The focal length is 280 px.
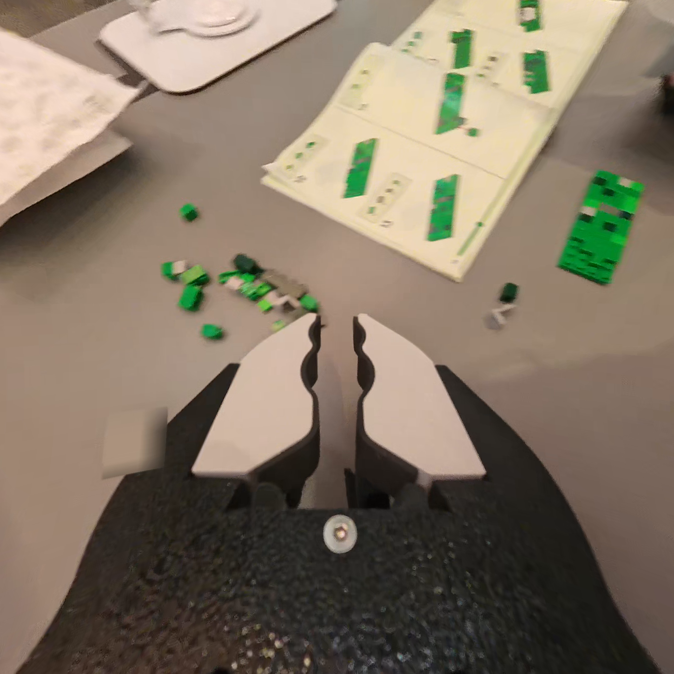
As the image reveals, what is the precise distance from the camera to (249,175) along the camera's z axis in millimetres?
239

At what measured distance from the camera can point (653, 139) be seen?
23.8 cm

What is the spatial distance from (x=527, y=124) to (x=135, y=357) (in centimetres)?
34.2

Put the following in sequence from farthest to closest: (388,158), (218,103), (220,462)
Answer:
(218,103) → (388,158) → (220,462)

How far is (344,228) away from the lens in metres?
0.217

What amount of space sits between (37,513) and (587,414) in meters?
0.316

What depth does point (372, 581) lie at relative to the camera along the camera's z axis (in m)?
0.044

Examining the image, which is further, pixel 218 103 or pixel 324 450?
pixel 218 103

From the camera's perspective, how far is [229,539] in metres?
0.049

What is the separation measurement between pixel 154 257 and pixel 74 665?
22.8 centimetres

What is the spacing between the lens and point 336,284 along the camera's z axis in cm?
20.1

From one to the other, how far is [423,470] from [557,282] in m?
0.199

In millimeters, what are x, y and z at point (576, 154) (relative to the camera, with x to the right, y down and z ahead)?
(200, -152, 235)

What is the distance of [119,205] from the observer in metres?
0.231

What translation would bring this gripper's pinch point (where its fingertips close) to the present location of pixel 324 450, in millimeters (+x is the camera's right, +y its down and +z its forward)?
(-8, 75, 19)

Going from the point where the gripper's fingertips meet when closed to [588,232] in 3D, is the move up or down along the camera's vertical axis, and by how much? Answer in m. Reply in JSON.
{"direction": "up", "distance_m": 0.065}

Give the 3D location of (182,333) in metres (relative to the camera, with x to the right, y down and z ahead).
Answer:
(-0.104, -0.002, 0.191)

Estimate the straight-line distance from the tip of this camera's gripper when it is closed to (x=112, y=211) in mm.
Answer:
221

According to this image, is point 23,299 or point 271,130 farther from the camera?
point 271,130

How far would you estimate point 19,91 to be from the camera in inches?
8.23

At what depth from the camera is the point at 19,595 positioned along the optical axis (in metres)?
0.143

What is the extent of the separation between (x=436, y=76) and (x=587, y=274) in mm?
209

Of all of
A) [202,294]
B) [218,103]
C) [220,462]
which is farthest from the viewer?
[218,103]

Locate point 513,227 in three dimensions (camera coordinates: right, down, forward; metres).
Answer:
(0.133, -0.082, 0.212)

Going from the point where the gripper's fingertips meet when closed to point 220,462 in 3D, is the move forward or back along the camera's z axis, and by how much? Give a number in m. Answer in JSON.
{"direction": "back", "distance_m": 0.079}

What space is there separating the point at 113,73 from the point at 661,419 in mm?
541

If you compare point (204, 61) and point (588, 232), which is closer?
point (588, 232)
